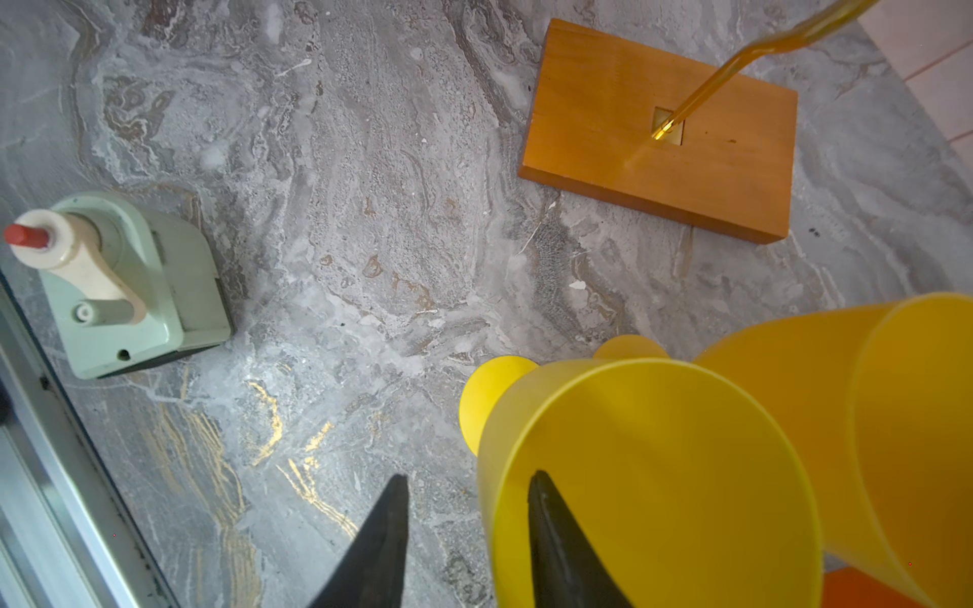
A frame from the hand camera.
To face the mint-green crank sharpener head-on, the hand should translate 17.0 cm to the left and 1.8 cm up.
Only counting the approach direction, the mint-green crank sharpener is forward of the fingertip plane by 9.2 cm.
